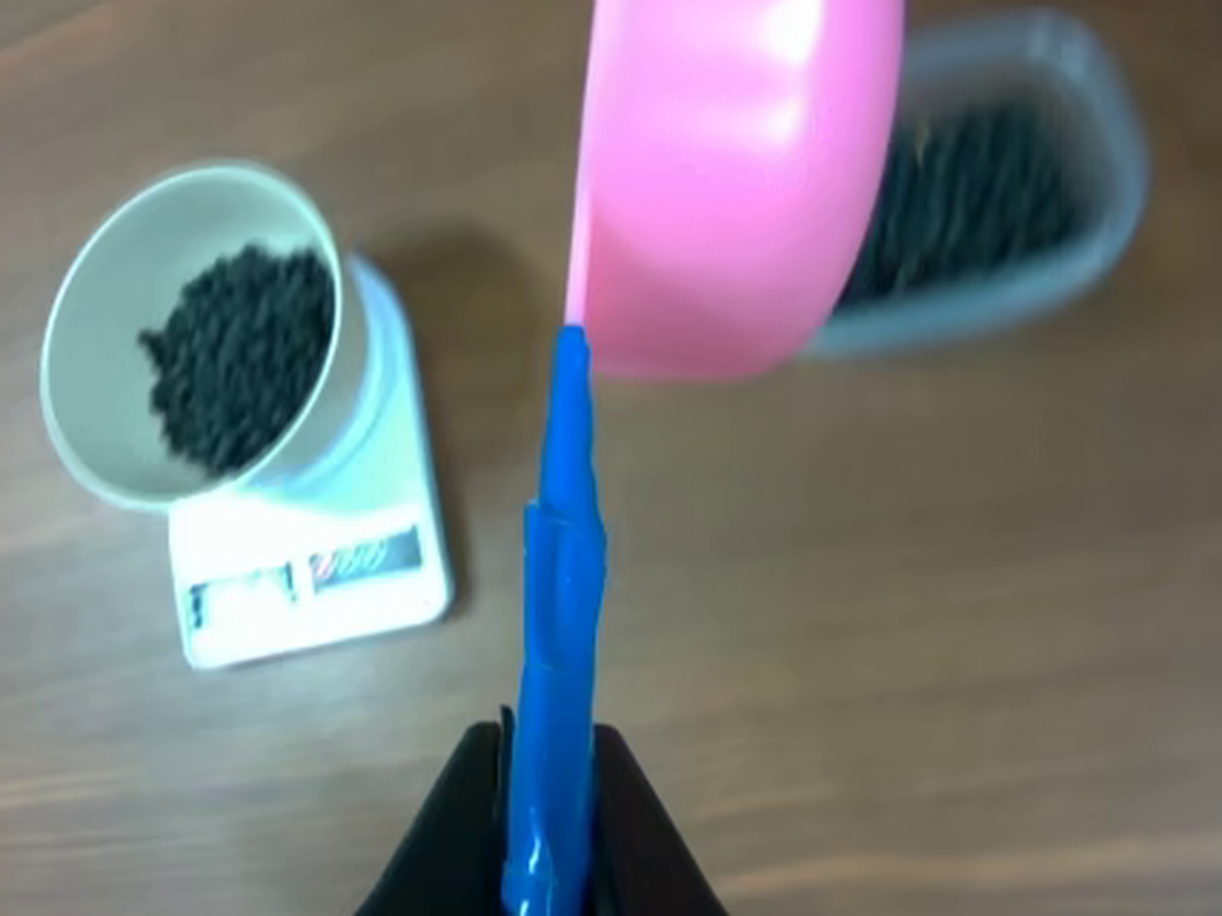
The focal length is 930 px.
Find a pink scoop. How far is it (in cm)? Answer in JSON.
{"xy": [745, 38], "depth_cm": 9.1}
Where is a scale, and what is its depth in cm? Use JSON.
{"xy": [307, 559], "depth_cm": 48.3}
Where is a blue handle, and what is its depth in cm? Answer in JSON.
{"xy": [568, 542], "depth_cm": 7.1}
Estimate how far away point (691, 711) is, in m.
0.429
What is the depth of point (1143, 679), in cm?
37.7
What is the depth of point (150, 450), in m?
0.479
